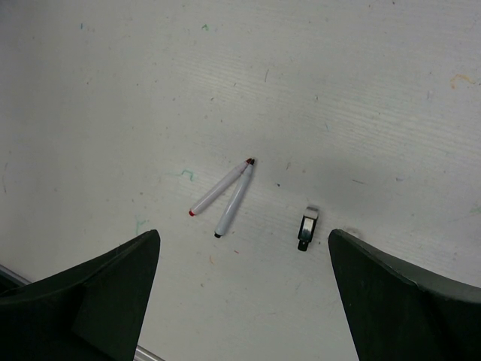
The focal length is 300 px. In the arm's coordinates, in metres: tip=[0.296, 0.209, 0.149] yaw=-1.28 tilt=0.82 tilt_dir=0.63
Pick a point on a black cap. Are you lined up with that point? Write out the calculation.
Black cap: pixel (306, 228)
Spot straight below the gripper: (294, 188)
Error right in the image ≈ 0.014 m
Error up in the image ≈ -0.034 m
Image right, in the arm's axes = (cos(yaw), sin(yaw)) = (cos(-1.28), sin(-1.28)) = (0.287, -0.958)
Image up, in the arm's axes = (-sin(yaw), cos(yaw)) = (0.958, 0.287)
Move = error right × image right + error up × image up = 0.014 × (0.287, -0.958) + (-0.034) × (0.958, 0.287) = (-0.029, -0.023) m
New position = tip + move = (0.296, 0.209) + (-0.029, -0.023) = (0.267, 0.186) m
Length of the move = √((-0.029)² + (-0.023)²) = 0.037 m
Lined up (within 0.02 m)? 0.037 ≥ 0.02, so no
